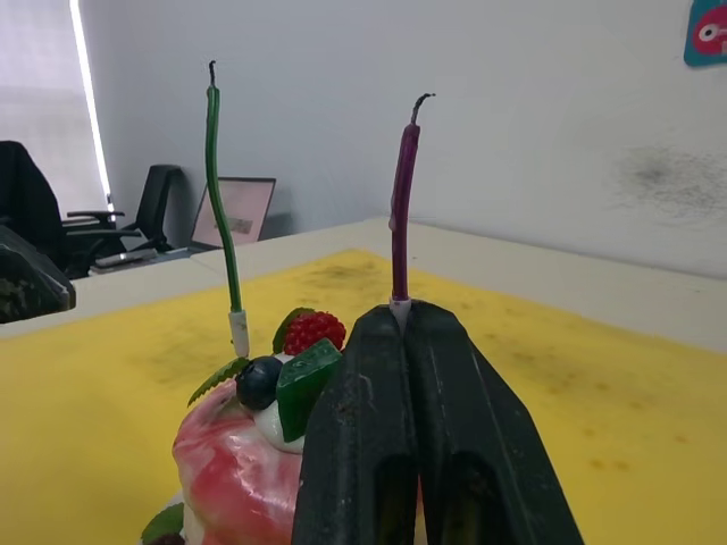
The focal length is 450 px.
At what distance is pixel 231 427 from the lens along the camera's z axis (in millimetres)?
120

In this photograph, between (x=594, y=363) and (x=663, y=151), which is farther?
(x=663, y=151)

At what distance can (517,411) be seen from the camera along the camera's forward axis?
0.218ft

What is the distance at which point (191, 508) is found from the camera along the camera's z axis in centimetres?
11.7

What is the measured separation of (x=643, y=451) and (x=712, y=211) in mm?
436

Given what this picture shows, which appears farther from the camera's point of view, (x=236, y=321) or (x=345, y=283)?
(x=345, y=283)

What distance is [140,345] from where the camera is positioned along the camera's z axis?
0.330 m

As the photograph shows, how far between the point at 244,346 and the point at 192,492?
0.156ft

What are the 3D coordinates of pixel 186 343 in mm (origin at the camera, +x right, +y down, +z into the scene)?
(-135, 56, 334)

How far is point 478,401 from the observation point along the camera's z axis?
0.065m

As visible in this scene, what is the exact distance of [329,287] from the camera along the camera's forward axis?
455 millimetres

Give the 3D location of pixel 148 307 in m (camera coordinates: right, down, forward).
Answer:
(-0.201, 0.034, 0.407)

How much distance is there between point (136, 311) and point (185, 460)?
0.316m

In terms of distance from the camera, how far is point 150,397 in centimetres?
26.3

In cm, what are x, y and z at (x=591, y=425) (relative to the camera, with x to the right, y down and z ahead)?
(12.2, 8.4, 23.5)

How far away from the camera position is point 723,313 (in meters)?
0.415

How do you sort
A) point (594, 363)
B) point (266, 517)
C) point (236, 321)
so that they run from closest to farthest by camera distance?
point (266, 517) → point (236, 321) → point (594, 363)

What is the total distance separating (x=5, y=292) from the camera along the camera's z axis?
0.119 metres

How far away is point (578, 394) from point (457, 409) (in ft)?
0.778

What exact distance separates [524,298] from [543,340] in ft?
0.429

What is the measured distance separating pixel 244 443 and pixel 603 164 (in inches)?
24.73

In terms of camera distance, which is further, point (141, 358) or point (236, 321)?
point (141, 358)

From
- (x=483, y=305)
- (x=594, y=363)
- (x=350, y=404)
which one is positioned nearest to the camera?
(x=350, y=404)
